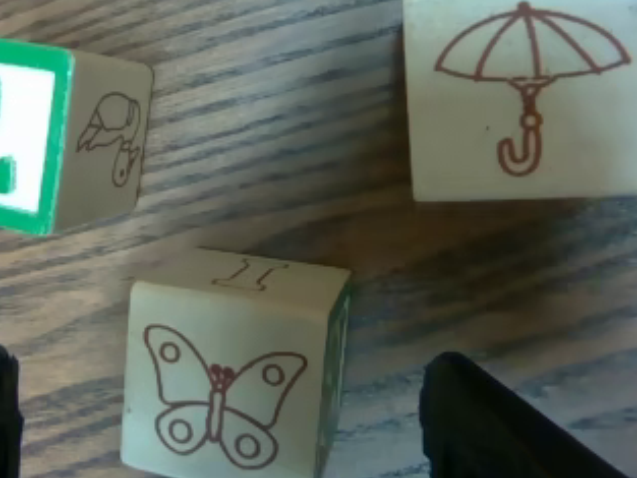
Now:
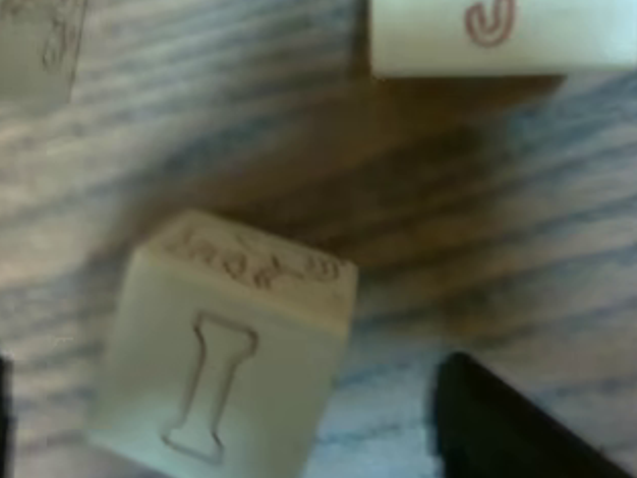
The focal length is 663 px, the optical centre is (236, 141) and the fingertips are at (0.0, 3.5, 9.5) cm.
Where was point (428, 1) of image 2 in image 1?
[461, 134]
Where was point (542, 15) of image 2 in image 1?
[567, 146]
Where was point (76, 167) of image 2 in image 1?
[143, 271]
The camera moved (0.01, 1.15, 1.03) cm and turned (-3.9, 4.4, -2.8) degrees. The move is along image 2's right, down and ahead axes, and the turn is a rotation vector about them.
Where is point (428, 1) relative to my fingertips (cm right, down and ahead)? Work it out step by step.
In image 1: (461, 134)
Lens distortion: small
Corrected for the turn = (461, 134) rotated by (3.9, -4.4, 2.8) degrees = (407, 99)
Shift in y = 99 - 1 = 98 px
Pixels from centre = 99 - 141 = -42 px
Depth = (focal length * move down - pixels from centre * move ahead) / shift = (663 * 1.15 - (-42) * 1.03) / 98 = (762.45 - (-43.26)) / 98 = 805.71 / 98 = 8.2 cm
Right of the camera = (x - centre x) * depth / focal length = (428 - 236) * 8.2 / 663 = 2.4 cm
Down from the camera = (y - centre y) * depth / focal length = (1 - 141) * 8.2 / 663 = -1.7 cm
From the fingertips = (right, down, depth) - fingertips = (2.4, -1.7, 8.2) - (0.0, 3.5, 9.5) = (2.4, -5.2, -1.3) cm
Between the fingers? no
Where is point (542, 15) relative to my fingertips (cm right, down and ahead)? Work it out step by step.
In image 1: (567, 146)
Lens distortion: small
Corrected for the turn = (567, 146) rotated by (3.9, -4.4, 2.8) degrees = (506, 116)
Shift in y = 116 - 15 = 101 px
Pixels from centre = 116 - 141 = -25 px
Depth = (focal length * move down - pixels from centre * move ahead) / shift = (663 * 1.15 - (-25) * 1.03) / 101 = (762.45 - (-25.75)) / 101 = 788.2 / 101 = 7.8 cm
Right of the camera = (x - centre x) * depth / focal length = (542 - 236) * 7.8 / 663 = 3.6 cm
Down from the camera = (y - centre y) * depth / focal length = (15 - 141) * 7.8 / 663 = -1.5 cm
From the fingertips = (right, down, depth) - fingertips = (3.6, -1.5, 7.8) - (0.0, 3.5, 9.5) = (3.6, -5.0, -1.7) cm
Between the fingers? no
